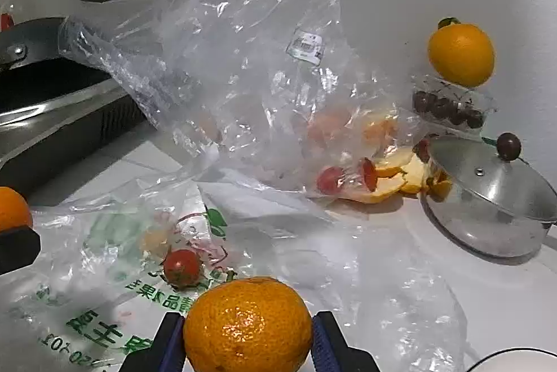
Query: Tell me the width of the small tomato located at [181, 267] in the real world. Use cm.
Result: 2.8 cm
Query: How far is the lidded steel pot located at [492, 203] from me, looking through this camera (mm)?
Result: 248 mm
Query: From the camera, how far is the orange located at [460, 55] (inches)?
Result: 13.3 in
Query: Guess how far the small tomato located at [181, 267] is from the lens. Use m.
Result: 0.235 m
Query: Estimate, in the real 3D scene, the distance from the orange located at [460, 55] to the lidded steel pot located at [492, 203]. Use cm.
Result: 22.4 cm
